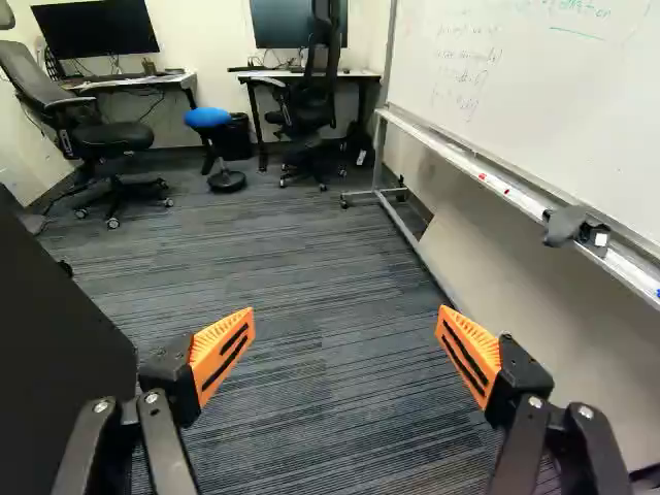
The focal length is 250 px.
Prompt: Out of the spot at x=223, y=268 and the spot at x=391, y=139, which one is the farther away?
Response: the spot at x=391, y=139

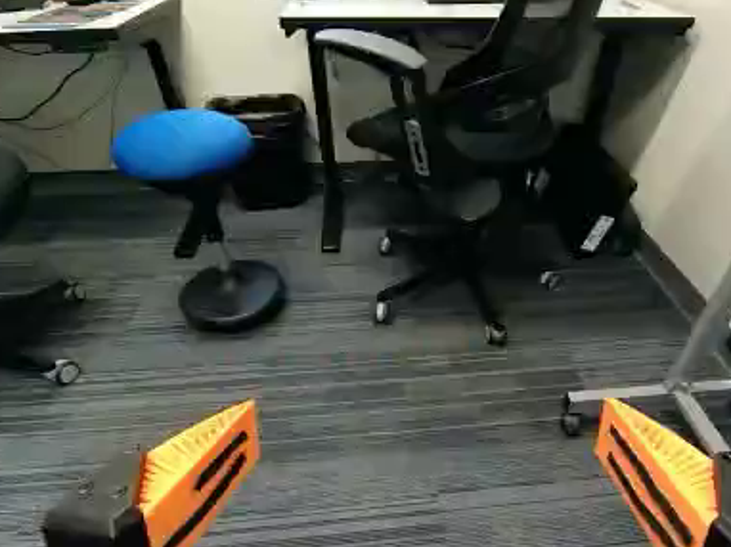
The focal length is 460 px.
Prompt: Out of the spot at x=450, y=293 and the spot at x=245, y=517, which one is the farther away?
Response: the spot at x=450, y=293

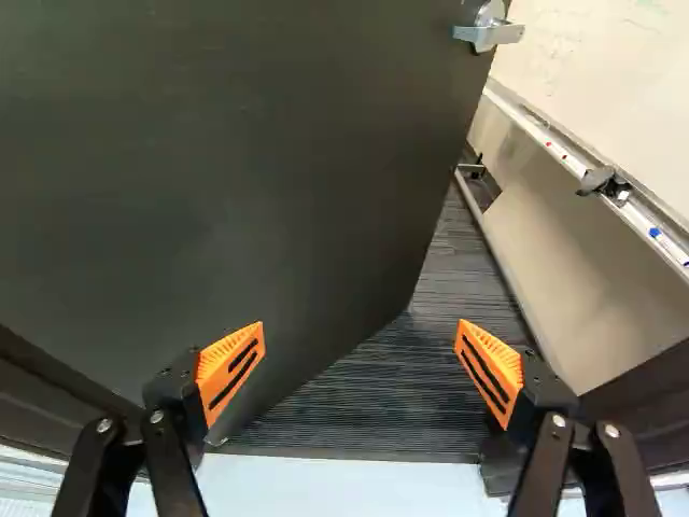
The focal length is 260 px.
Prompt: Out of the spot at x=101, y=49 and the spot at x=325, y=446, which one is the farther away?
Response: the spot at x=325, y=446

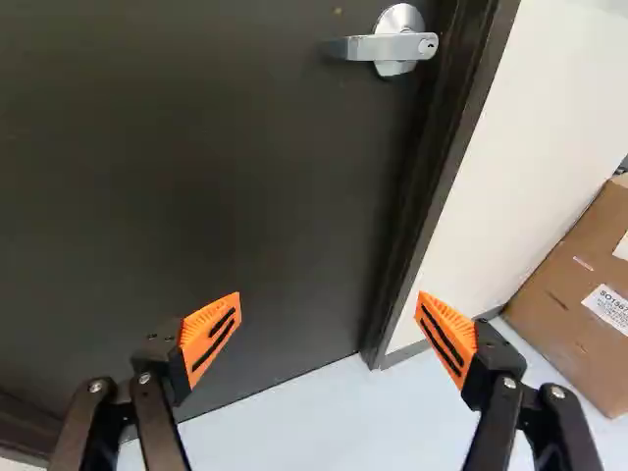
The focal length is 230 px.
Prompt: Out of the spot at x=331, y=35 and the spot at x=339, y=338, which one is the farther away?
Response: the spot at x=339, y=338

